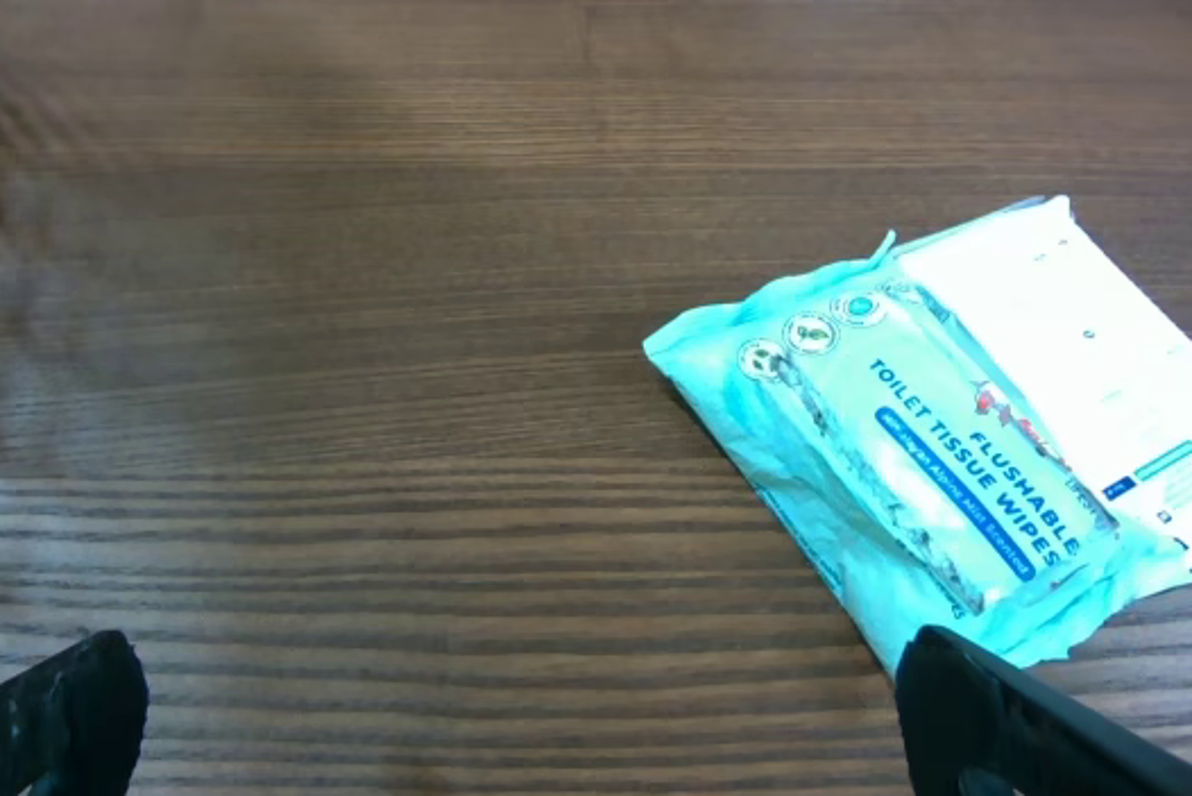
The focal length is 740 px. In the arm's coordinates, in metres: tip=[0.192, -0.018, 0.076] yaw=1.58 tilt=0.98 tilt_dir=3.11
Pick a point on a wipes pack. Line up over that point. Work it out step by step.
Wipes pack: at (923, 386)
Spot straight below the gripper: (495, 743)
Offset right in the picture ≈ 0.107 m
Offset up in the picture ≈ 0.081 m
Picture right, in the arm's axes = (cos(yaw), sin(yaw)) = (cos(1.58), sin(1.58)) = (-0.009, 1.000)
Picture up, in the arm's axes = (-sin(yaw), cos(yaw)) = (-1.000, -0.009)
Move = offset right × picture right + offset up × picture up = 0.107 × (-0.009, 1.000) + 0.081 × (-1.000, -0.009) = (-0.082, 0.106) m
Target = tip + move = (0.192, -0.018) + (-0.082, 0.106) = (0.110, 0.088) m
Length of the move = √((-0.082)² + 0.106²) = 0.134 m
Lined up to begin with (within 0.02 m)? 0.134 ≥ 0.02, so no
